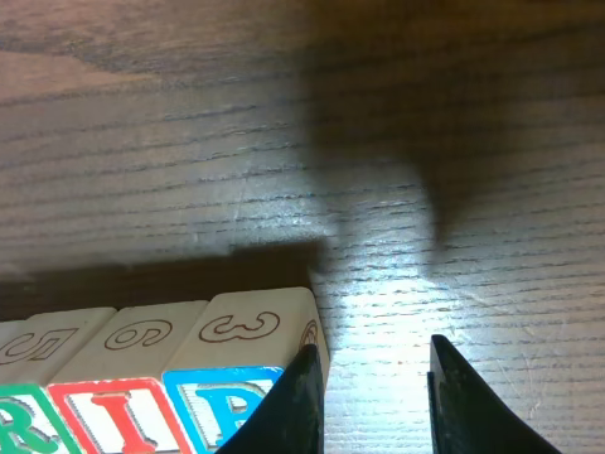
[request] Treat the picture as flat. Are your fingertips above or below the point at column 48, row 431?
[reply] Above
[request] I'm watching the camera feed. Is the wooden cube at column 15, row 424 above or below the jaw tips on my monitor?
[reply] Below
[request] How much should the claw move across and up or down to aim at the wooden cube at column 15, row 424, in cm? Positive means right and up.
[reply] -8.4, -1.4
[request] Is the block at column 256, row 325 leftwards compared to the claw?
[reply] Yes
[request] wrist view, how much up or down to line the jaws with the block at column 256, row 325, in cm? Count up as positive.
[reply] 0.7
